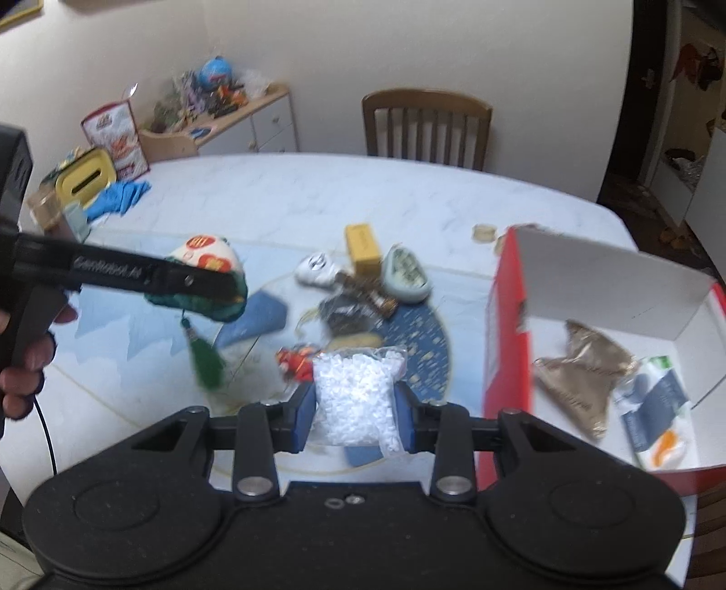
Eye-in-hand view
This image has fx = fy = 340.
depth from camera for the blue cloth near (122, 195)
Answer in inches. Around 23.6 in.
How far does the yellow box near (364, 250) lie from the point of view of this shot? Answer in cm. Around 38.5 cm.
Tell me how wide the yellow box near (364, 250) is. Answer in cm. Around 3.5 cm.
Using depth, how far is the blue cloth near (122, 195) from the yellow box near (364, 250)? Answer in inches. Around 24.0 in.
